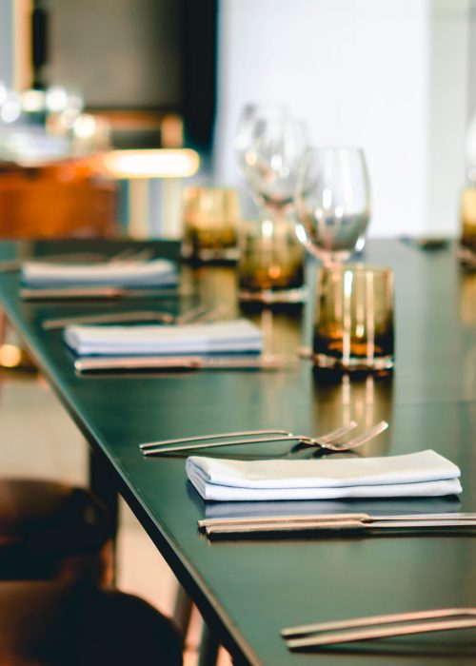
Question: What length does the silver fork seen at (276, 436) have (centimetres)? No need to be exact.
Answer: Around 21 centimetres

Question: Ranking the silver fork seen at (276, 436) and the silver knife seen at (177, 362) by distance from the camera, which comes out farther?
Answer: The silver knife

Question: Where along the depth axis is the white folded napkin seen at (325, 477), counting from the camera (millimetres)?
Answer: Around 1447 millimetres

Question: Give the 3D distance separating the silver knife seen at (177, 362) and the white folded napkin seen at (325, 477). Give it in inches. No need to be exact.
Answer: Around 20 inches

